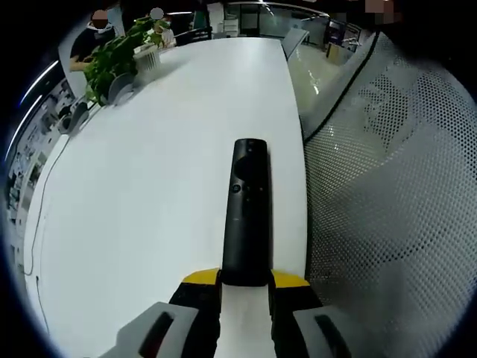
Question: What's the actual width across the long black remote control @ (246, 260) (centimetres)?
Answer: 3.4cm

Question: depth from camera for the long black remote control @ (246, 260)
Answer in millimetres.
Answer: 105mm

